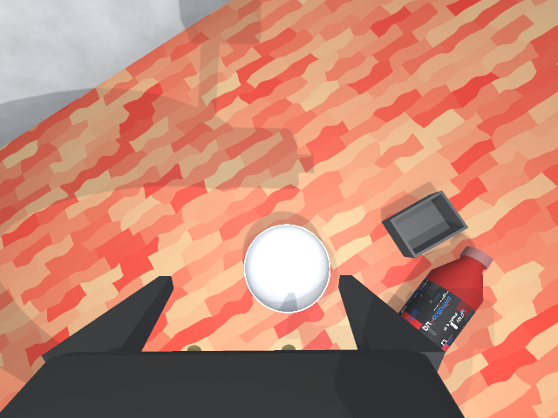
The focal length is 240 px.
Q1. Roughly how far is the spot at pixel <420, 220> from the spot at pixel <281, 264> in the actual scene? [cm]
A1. About 21.0 cm.

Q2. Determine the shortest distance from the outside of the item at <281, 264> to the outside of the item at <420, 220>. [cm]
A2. About 9.4 cm.

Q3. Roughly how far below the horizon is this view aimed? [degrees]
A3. About 81 deg.

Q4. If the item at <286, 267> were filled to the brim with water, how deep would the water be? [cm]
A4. About 3.7 cm.

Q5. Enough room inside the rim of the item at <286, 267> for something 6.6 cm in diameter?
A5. Yes.

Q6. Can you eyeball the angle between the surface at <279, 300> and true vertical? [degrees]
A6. About 37 deg.

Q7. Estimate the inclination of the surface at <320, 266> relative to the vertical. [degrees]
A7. About 40 deg.

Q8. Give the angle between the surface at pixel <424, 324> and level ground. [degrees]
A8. About 32 deg.

